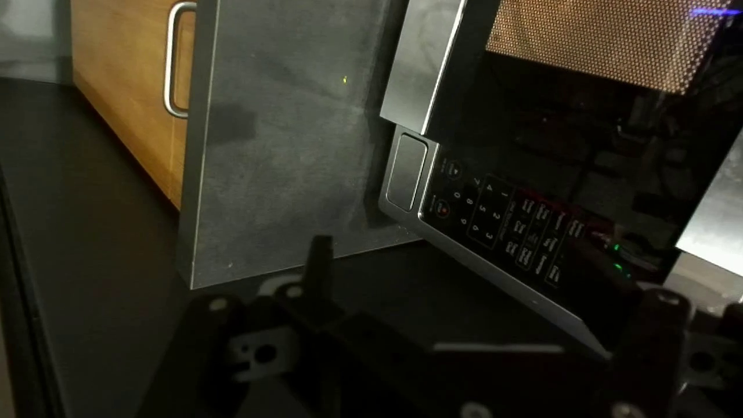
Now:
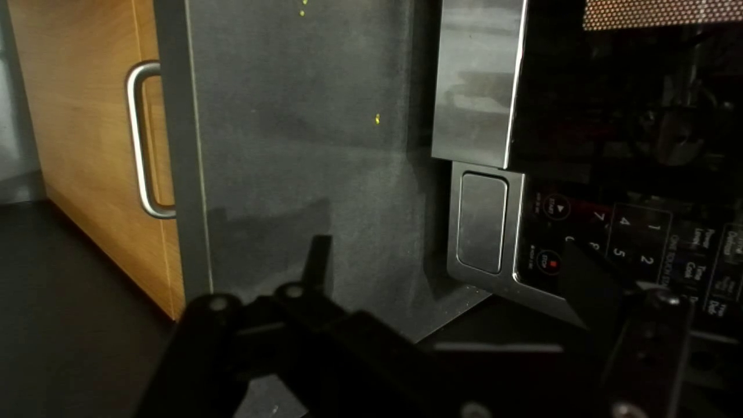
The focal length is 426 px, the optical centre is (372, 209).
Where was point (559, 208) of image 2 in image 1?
[455, 171]
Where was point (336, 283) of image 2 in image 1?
[290, 191]
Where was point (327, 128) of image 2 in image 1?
[305, 78]
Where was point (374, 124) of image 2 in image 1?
[341, 83]
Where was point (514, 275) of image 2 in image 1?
[419, 214]
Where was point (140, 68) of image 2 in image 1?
[183, 3]
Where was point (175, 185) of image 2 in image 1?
[190, 95]
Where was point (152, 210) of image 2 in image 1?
[171, 109]
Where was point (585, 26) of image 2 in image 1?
[487, 47]
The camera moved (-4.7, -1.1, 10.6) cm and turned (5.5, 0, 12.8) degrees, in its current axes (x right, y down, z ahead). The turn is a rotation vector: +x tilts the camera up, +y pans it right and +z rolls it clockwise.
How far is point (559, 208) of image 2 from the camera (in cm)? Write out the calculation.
Same point in image 1: (455, 171)
Lens distortion: small
Corrected for the turn = (455, 171) rotated by (-5.5, 0, -12.8) degrees = (449, 194)
Parallax in x = 449 - 559 = -110 px
Pixels from centre = 449 - 372 = 77 px
Depth = (focal length * move right - pixels from centre * move ahead) / parallax = (426 * (-4.7) - 77 * 10.6) / (-110) = (-2002.2 - 816.2) / (-110) = -2818.4 / (-110) = 25.6 cm
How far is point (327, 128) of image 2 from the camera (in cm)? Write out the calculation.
Same point in image 1: (305, 78)
Lens distortion: small
Corrected for the turn = (305, 78) rotated by (-5.5, 0, -12.8) degrees = (284, 139)
Parallax in x = 284 - 327 = -43 px
Pixels from centre = 284 - 372 = -88 px
Depth = (focal length * move right - pixels from centre * move ahead) / parallax = (426 * (-4.7) - (-88) * 10.6) / (-43) = (-2002.2 - (-932.8)) / (-43) = -1069.4 / (-43) = 24.9 cm
